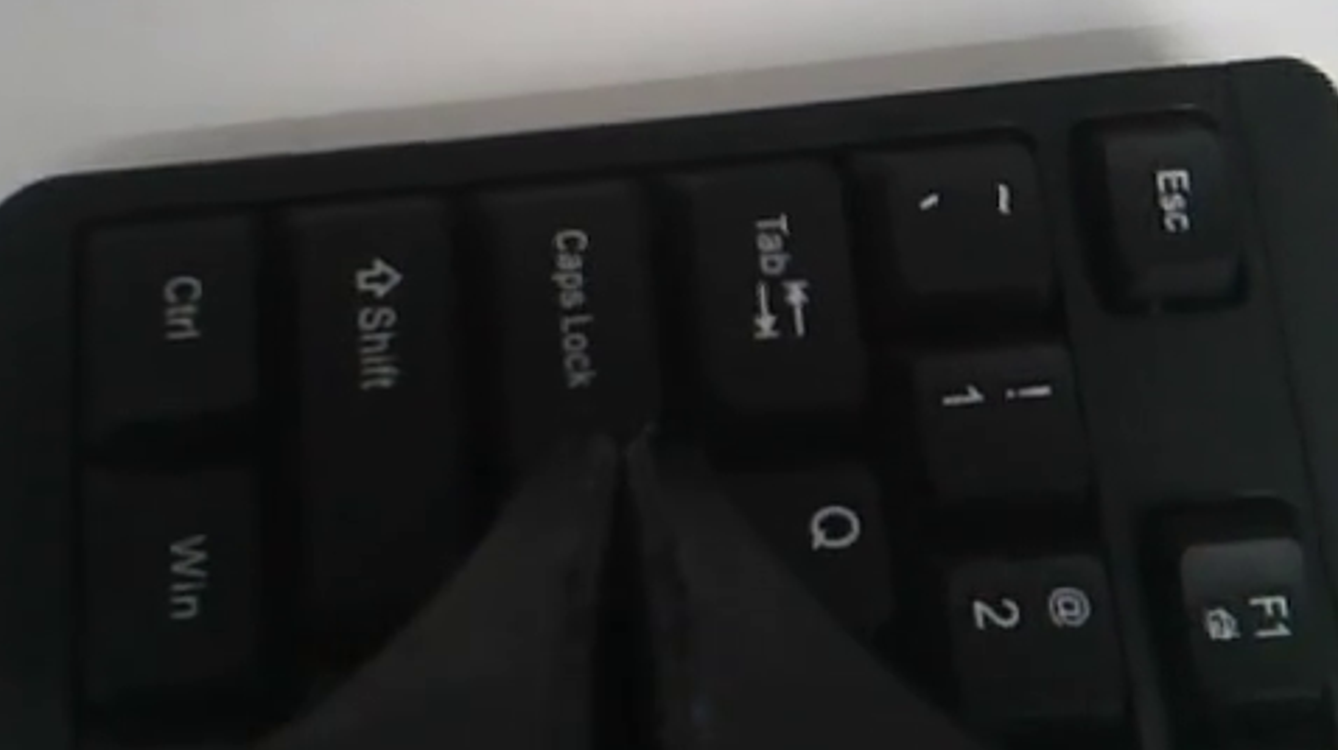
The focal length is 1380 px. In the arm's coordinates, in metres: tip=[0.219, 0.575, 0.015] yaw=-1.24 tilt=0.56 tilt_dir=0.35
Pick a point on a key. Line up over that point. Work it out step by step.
Key: pixel (166, 286)
Going straight down, the gripper lands at: (614, 588)
Gap right in the picture ~ -0.044 m
Gap up in the picture ~ 0.029 m
Picture right, in the arm's axes = (cos(yaw), sin(yaw)) = (cos(-1.24), sin(-1.24)) = (0.325, -0.946)
Picture up, in the arm's axes = (-sin(yaw), cos(yaw)) = (0.946, 0.325)
Move = gap right * picture right + gap up * picture up = -0.044 * (0.325, -0.946) + 0.029 * (0.946, 0.325) = (0.013, 0.051) m
Goal = tip + move = (0.219, 0.575) + (0.013, 0.051) = (0.232, 0.626) m
Length of the move = sqrt(0.013**2 + 0.051**2) = 0.053 m
Lined up to begin with (within 0.02 m)? 0.053 >= 0.02, so no
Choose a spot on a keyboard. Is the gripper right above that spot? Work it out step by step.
Keyboard: pixel (1031, 356)
Going straight down, the gripper lands at: (614, 588)
Gap right in the picture ~ 0.038 m
Gap up in the picture ~ 0.023 m
Picture right, in the arm's axes = (cos(yaw), sin(yaw)) = (cos(-1.24), sin(-1.24)) = (0.325, -0.946)
Picture up, in the arm's axes = (-sin(yaw), cos(yaw)) = (0.946, 0.325)
Move = gap right * picture right + gap up * picture up = 0.038 * (0.325, -0.946) + 0.023 * (0.946, 0.325) = (0.034, -0.028) m
Goal = tip + move = (0.219, 0.575) + (0.034, -0.028) = (0.253, 0.547) m
Length of the move = sqrt(0.034**2 + (-0.028)**2) = 0.044 m
Lined up (within 0.02 m)? 0.044 >= 0.02, so no
